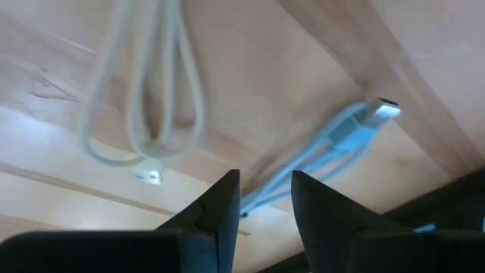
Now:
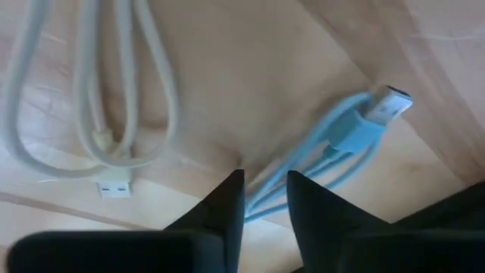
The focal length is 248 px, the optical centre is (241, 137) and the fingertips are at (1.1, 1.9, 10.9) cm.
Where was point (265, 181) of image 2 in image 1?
[275, 172]
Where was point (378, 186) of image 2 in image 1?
[372, 178]
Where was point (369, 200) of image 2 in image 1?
[362, 189]
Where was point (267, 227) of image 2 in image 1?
[273, 214]
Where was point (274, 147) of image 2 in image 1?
[284, 143]
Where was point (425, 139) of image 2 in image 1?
[414, 139]
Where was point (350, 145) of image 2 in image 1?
[347, 144]
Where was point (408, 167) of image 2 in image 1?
[398, 162]
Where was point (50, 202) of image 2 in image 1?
[92, 188]
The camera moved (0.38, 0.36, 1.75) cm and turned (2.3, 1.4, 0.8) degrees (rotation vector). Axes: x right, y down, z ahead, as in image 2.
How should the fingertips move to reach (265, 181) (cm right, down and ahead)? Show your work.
In image 1: (275, 172)
Lens distortion: small
With the camera's turn undone = (275, 172) rotated by (-2.3, -1.4, -0.8) degrees = (270, 182)
Shift in x = 270 - 265 = 5 px, too small to triangulate
Estimated depth ≈ 11.0 cm
Right of the camera = (x - centre x) × depth / focal length = (265 - 241) × 11.0 / 248 = 1.1 cm
Down from the camera = (y - centre y) × depth / focal length = (181 - 137) × 11.0 / 248 = 2.0 cm
Offset = (right, down, depth) - fingertips = (1.1, 2.0, 11.0) - (1.1, 1.9, 10.9) = (0.0, 0.1, 0.1) cm
If I closed now, would that point be between the fingertips? yes
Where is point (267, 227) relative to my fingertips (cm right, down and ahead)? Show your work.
In image 1: (273, 214)
Lens distortion: small
With the camera's turn undone = (273, 214) rotated by (-2.3, -1.4, -0.8) degrees = (268, 224)
Shift in y = 224 - 227 = -3 px, too small to triangulate
Estimated depth ≈ 14.9 cm
Right of the camera = (x - centre x) × depth / focal length = (267 - 241) × 14.9 / 248 = 1.6 cm
Down from the camera = (y - centre y) × depth / focal length = (227 - 137) × 14.9 / 248 = 5.4 cm
Offset = (right, down, depth) - fingertips = (1.6, 5.4, 14.9) - (1.1, 1.9, 10.9) = (0.5, 3.5, 4.0) cm
If I closed now, would that point be between the fingertips? no
